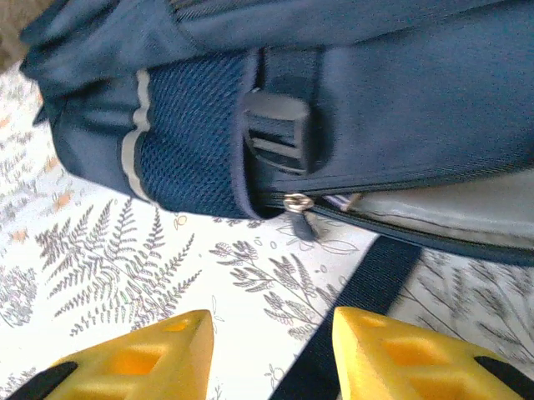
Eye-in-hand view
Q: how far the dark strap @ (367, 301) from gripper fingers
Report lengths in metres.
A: 0.085
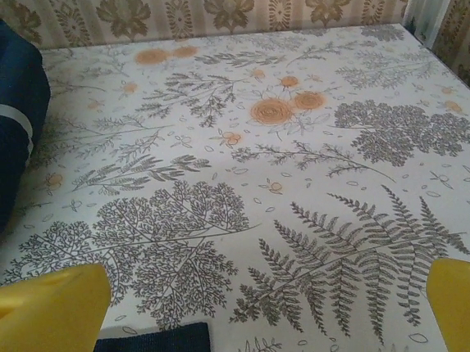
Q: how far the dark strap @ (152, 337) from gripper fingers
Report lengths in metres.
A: 0.114
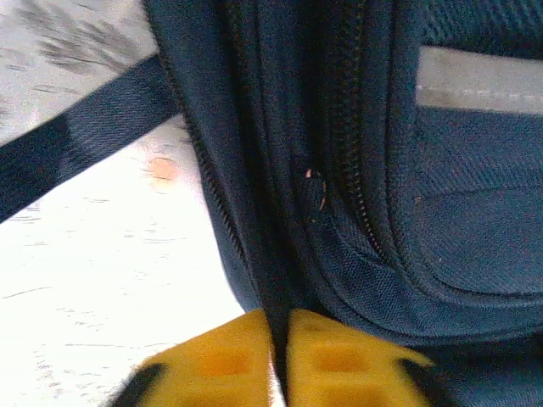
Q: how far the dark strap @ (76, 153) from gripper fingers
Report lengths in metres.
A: 0.119
